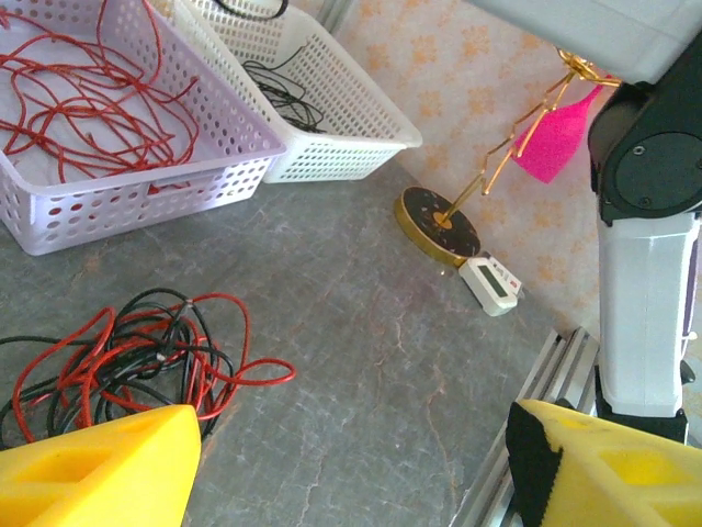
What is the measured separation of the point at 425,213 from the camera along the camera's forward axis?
660 millimetres

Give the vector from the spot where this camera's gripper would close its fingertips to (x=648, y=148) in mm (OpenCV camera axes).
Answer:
(183, -105, 166)

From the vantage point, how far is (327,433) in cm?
36.4

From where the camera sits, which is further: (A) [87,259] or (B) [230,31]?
(B) [230,31]

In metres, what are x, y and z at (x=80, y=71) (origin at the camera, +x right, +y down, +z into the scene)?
(-0.305, -0.221, 0.491)

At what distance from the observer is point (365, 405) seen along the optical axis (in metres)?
0.402

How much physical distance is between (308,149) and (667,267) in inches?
14.04

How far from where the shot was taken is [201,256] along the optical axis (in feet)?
1.368

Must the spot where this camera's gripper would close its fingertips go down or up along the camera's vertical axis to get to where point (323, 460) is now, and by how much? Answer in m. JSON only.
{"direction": "down", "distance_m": 0.123}

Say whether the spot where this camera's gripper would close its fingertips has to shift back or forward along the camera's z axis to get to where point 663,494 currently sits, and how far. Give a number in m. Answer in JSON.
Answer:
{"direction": "back", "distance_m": 0.036}

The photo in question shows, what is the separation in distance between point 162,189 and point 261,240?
126 millimetres

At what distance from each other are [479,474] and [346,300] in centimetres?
21.9

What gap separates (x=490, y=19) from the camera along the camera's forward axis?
2.222 ft

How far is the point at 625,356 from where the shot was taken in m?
0.354

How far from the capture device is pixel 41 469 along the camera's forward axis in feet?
0.226

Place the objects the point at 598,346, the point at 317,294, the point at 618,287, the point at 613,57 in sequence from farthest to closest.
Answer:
1. the point at 598,346
2. the point at 317,294
3. the point at 618,287
4. the point at 613,57

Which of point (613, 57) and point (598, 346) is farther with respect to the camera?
point (598, 346)

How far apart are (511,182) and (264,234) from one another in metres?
0.458

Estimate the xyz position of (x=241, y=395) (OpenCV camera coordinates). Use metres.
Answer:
(-0.084, 0.106, 0.347)

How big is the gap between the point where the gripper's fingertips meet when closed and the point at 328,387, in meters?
0.311

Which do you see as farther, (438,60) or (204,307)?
(438,60)

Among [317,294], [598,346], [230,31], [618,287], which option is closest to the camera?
[618,287]

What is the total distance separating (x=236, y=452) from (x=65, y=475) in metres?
0.266

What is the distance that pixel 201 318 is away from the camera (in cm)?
33.7

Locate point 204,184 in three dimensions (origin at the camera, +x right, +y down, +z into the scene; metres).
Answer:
(-0.134, -0.075, 0.407)

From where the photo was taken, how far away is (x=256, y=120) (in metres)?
0.465

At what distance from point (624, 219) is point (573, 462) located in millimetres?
284
